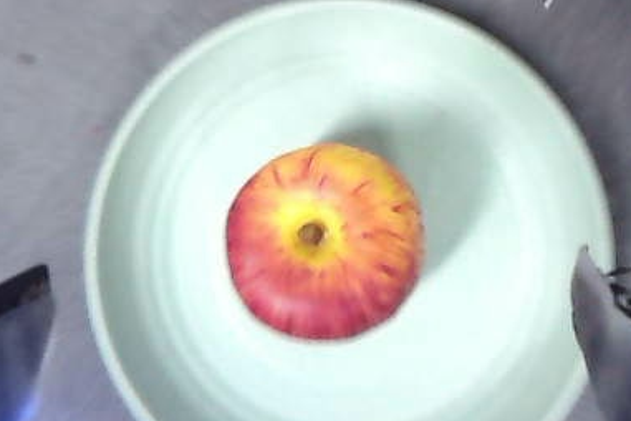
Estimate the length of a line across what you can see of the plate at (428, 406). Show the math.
Real span: about 18.8 cm
Opposite edges: (86, 239), (572, 268)
Apparent span = sqrt((572 - 86)^2 + (268 - 239)^2) = 487 px
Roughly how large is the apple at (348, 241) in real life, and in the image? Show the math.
Real span: about 6.5 cm
Opposite edges: (227, 241), (423, 241)
Apparent span = 423 - 227 = 196 px
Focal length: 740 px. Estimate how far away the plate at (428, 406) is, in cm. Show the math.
Distance = focal length * real span / apparent span = 740 * 18.8 / 487 = 28.6 cm
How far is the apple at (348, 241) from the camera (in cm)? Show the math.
Distance = focal length * real span / apparent span = 740 * 6.5 / 196 = 24.5 cm
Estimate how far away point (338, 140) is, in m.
0.31
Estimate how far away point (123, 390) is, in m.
0.29
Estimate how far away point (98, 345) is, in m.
0.32
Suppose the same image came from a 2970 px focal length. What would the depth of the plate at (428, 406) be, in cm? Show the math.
Distance = focal length * real span / apparent span = 2970 * 18.8 / 487 = 114.7 cm
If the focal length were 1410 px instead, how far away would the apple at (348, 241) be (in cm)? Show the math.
Distance = focal length * real span / apparent span = 1410 * 6.5 / 196 = 46.8 cm
